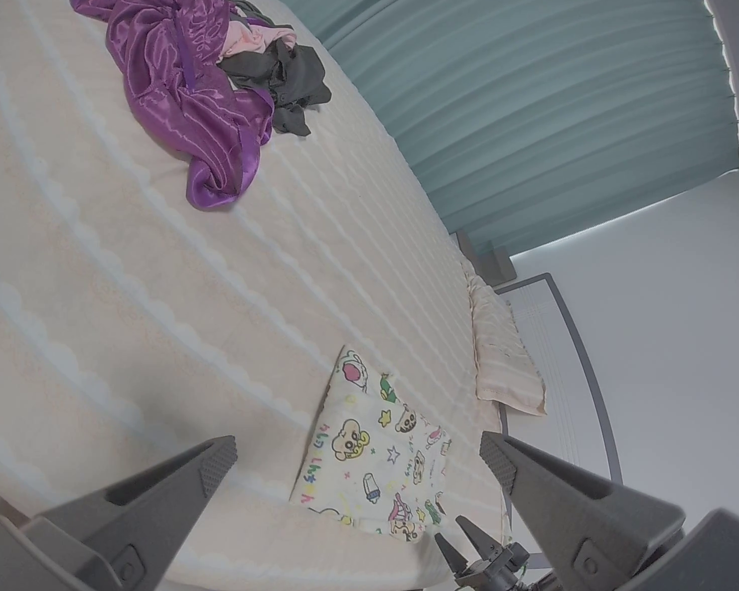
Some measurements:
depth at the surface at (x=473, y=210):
161.0 cm.
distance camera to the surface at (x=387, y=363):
42.0 cm.
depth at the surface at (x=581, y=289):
123.9 cm.
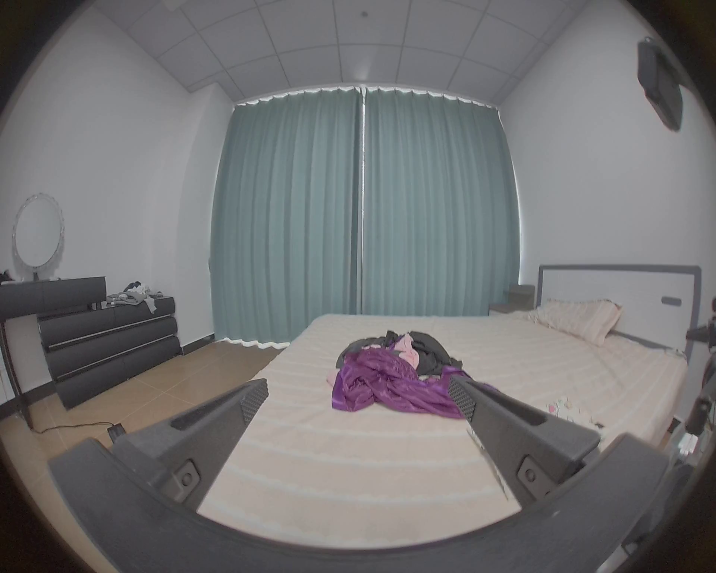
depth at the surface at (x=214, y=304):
177.5 cm.
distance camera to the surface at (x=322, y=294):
175.8 cm.
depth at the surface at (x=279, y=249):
174.4 cm.
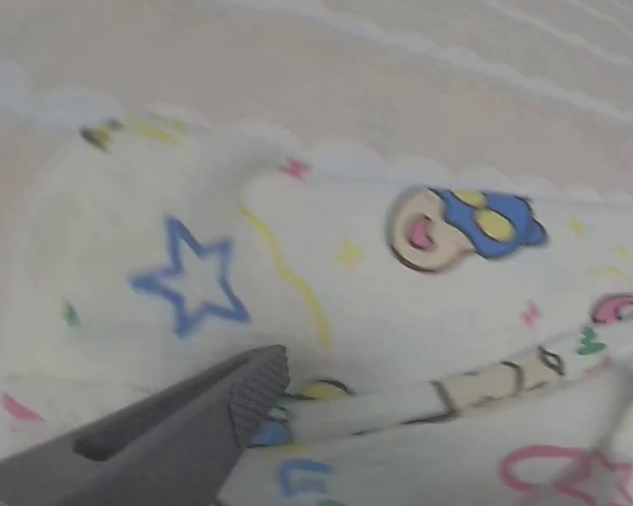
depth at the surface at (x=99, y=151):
11.7 cm.
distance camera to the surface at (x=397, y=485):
9.0 cm.
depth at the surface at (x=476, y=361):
11.0 cm.
